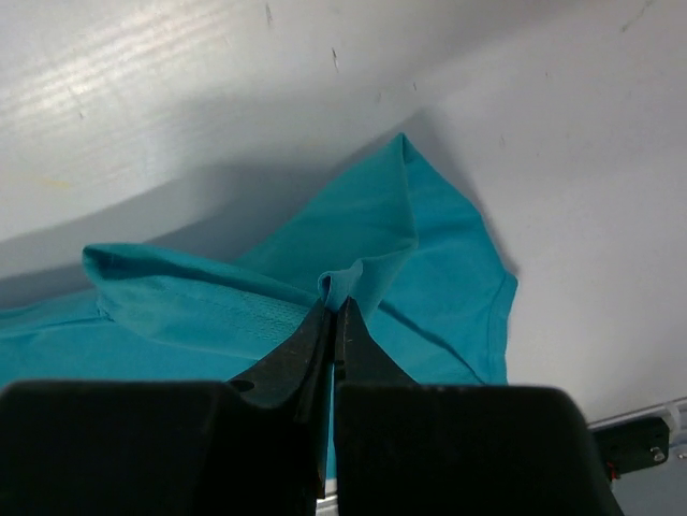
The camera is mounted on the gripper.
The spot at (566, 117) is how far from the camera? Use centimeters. Somewhere near 23.3 centimeters.
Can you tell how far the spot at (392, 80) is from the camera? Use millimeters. Its depth is about 216 millimeters.
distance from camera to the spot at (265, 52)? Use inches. About 8.1 inches from the camera.
